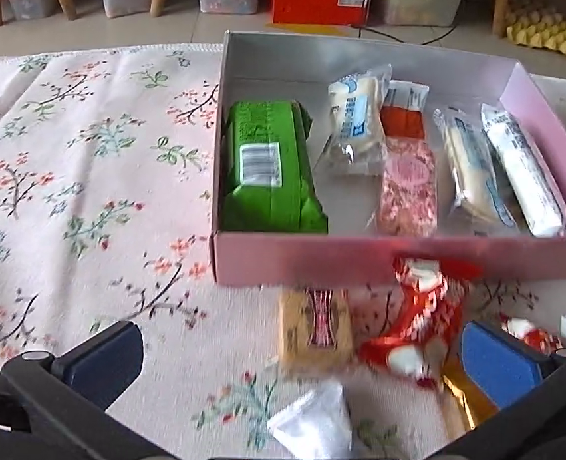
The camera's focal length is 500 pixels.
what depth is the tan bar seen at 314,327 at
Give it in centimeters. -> Estimated at 22.9 cm.
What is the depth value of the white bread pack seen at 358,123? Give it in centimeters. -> Estimated at 30.4 cm.
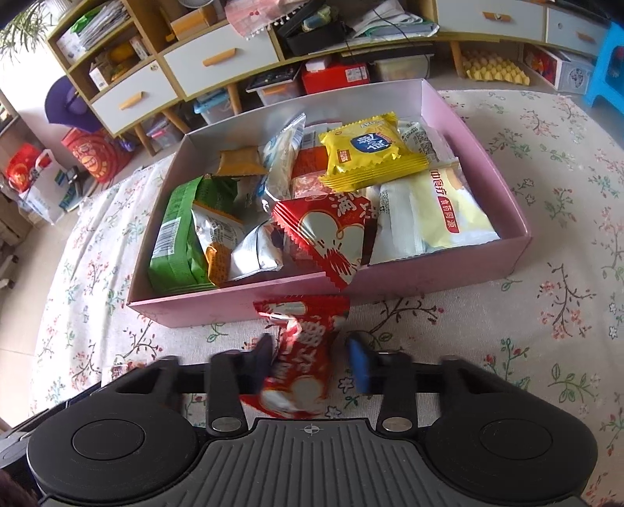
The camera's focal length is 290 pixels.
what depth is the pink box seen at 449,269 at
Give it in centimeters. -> Estimated at 14.1 cm.
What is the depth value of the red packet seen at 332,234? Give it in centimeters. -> Estimated at 13.2 cm.
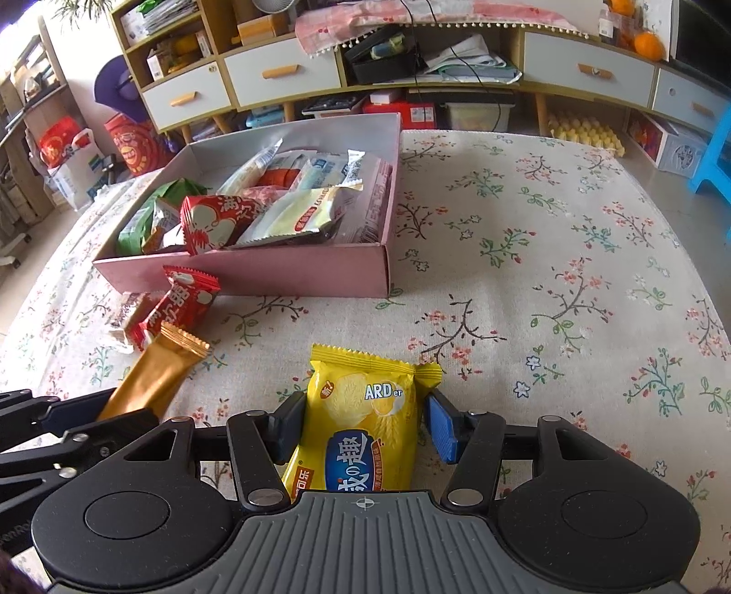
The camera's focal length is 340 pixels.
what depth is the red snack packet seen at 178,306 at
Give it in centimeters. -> Estimated at 19.1 cm.
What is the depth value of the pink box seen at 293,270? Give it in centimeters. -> Estimated at 19.8 cm.
